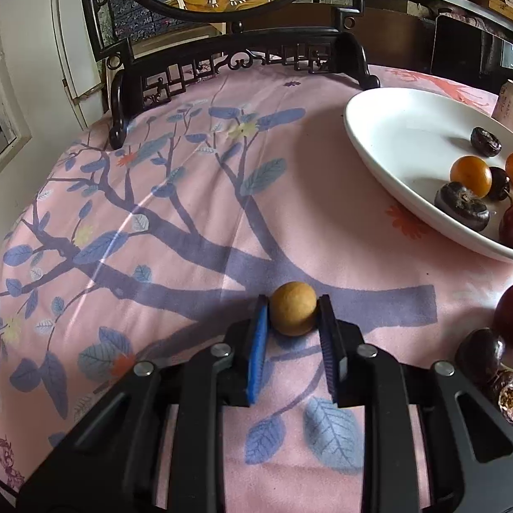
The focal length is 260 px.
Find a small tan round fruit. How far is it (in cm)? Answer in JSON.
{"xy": [293, 314], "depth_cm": 11.1}
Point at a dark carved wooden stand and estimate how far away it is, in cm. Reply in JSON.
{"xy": [234, 63], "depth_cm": 31.1}
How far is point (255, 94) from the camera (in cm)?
31.5
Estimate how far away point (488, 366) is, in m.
0.087
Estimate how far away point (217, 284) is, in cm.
14.1
